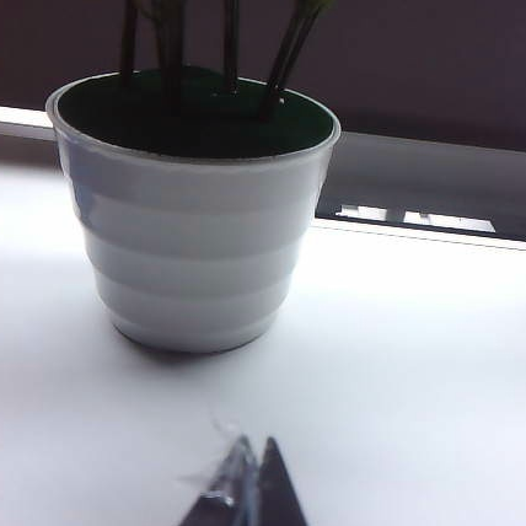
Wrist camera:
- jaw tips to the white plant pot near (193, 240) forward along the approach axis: 184 millimeters.
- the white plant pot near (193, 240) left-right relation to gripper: Left.
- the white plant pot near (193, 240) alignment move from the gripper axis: Left 52 millimeters, down 61 millimeters.
